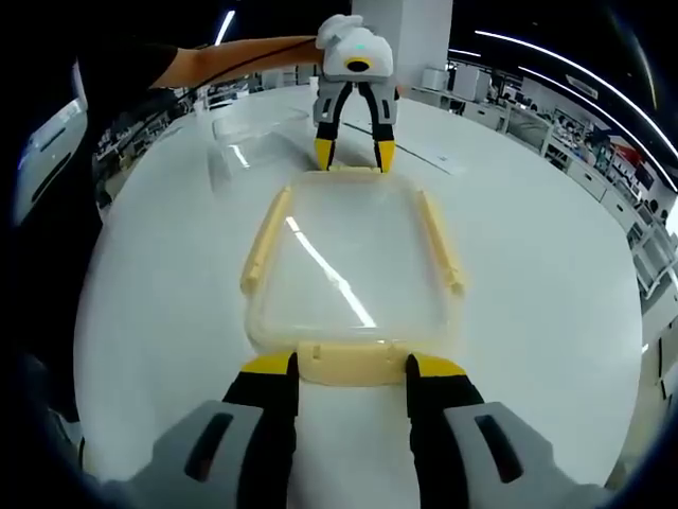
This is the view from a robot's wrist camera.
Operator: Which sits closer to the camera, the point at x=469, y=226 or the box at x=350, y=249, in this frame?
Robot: the box at x=350, y=249
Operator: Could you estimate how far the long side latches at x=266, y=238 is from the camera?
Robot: Close to 0.178 metres.
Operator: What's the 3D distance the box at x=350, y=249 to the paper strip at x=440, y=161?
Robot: Roughly 0.255 metres.
